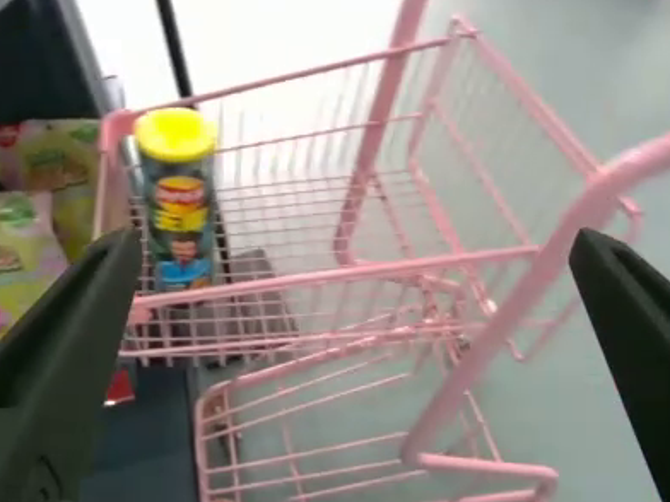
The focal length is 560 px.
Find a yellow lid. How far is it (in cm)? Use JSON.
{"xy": [173, 130], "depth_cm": 46.8}
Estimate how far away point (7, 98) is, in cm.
69.1
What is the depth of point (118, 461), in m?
0.978
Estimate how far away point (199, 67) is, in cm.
199.7
